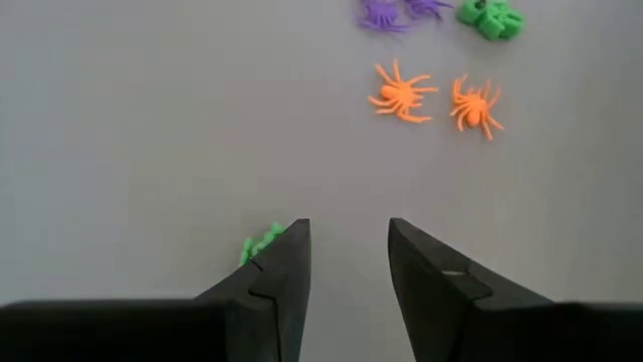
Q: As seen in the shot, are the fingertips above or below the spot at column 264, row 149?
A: below
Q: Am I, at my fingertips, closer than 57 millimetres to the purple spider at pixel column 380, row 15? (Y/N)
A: N
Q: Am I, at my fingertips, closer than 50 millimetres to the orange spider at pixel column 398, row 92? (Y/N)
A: N
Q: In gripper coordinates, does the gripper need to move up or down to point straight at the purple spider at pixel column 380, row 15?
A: up
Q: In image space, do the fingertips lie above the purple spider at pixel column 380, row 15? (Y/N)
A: N
